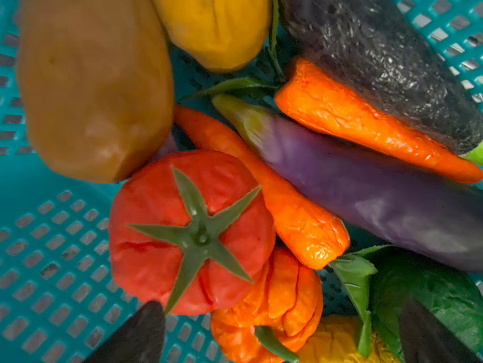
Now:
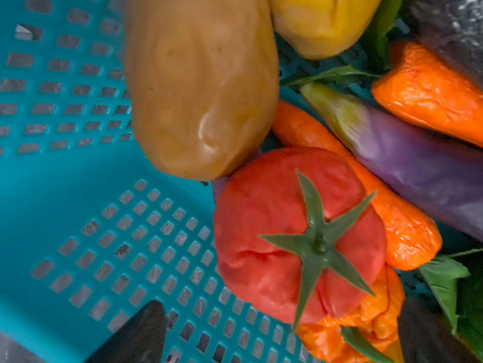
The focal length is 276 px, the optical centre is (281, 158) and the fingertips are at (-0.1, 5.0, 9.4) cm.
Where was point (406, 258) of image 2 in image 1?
[313, 256]
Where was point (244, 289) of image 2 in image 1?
[123, 280]
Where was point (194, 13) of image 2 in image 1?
[70, 25]
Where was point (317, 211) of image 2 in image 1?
[198, 205]
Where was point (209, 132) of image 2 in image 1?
[97, 134]
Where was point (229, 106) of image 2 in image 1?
[113, 110]
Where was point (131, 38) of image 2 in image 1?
[22, 49]
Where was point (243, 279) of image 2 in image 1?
[122, 271]
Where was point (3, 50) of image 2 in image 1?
out of view
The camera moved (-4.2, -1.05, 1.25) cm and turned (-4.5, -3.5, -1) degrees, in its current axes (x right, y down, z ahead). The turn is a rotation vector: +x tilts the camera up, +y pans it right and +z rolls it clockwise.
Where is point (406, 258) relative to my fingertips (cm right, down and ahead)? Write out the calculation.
Match in image 1: (313, 256)
Lens distortion: small
With the camera's turn undone = (313, 256) rotated by (4.5, 3.5, 1) degrees = (328, 234)
Parallax in x = 328 - 406 = -78 px
Pixels from centre = 328 - 281 = 47 px
Depth = (focal length * move right - pixels from centre * move ahead) / parallax = (276 * (-4.2) - 47 * 1.25) / (-78) = (-1159.2 - 58.75) / (-78) = -1217.95 / (-78) = 15.6 cm
Right of the camera: about 7.1 cm
Down from the camera: about 5.3 cm
Offset = (right, down, depth) - fingertips = (7.1, 5.3, 15.6) - (-0.1, 5.0, 9.4) = (7.2, 0.3, 6.2) cm
Between the fingers? no
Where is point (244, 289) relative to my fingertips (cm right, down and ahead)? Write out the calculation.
Match in image 1: (123, 280)
Lens distortion: small
With the camera's turn undone = (123, 280) rotated by (4.5, 3.5, 1) degrees = (147, 249)
Parallax in x = 147 - 244 = -97 px
Pixels from centre = 147 - 281 = -134 px
Depth = (focal length * move right - pixels from centre * move ahead) / parallax = (276 * (-4.2) - (-134) * 1.25) / (-97) = (-1159.2 - (-167.5)) / (-97) = -991.7 / (-97) = 10.2 cm
Right of the camera: about -1.4 cm
Down from the camera: about 4.5 cm
Offset = (right, down, depth) - fingertips = (-1.4, 4.5, 10.2) - (-0.1, 5.0, 9.4) = (-1.3, -0.5, 0.8) cm
Between the fingers? maybe
